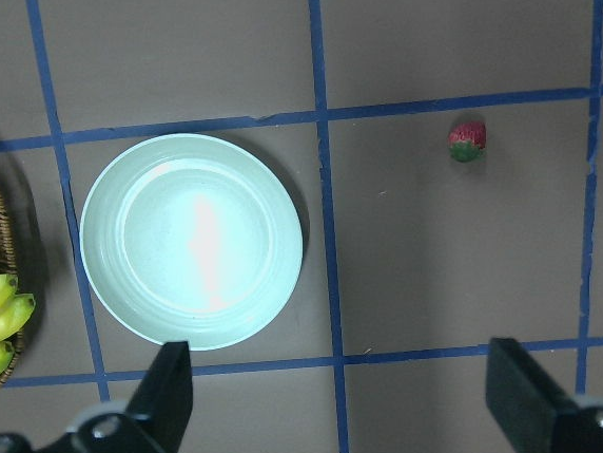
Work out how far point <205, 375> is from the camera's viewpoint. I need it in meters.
Its depth is about 0.492 m.

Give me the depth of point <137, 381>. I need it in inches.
I'd say 19.5 in.

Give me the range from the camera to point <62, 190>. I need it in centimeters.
It's 45.3 cm away.

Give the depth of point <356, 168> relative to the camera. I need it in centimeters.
The depth is 44.5 cm.

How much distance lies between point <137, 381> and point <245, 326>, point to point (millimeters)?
Somewhere around 133 mm.

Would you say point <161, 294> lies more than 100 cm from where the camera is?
No.

